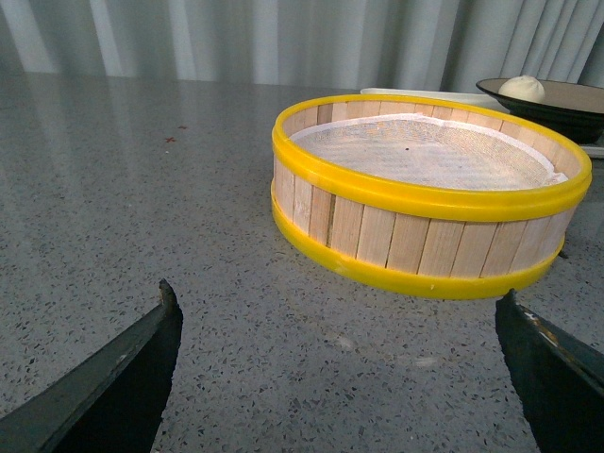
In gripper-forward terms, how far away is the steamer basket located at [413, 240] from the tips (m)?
0.093
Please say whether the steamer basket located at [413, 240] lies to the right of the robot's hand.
Yep.
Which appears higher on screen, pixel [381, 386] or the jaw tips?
The jaw tips.
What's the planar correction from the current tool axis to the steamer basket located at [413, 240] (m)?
right by 0.051 and down by 0.034
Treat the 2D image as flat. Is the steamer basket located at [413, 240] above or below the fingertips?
Above.
